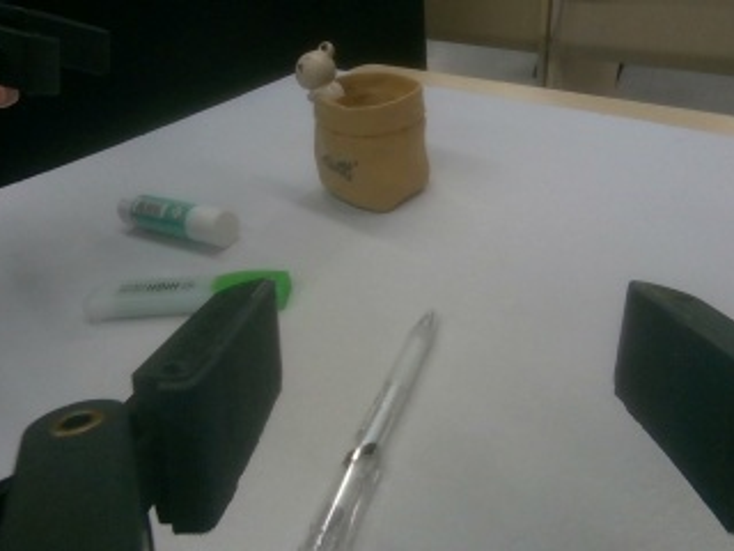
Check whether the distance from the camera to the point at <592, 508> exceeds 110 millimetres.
yes

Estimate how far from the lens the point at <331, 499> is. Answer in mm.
194 millimetres

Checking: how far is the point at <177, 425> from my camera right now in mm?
66 millimetres

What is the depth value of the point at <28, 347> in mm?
293 millimetres

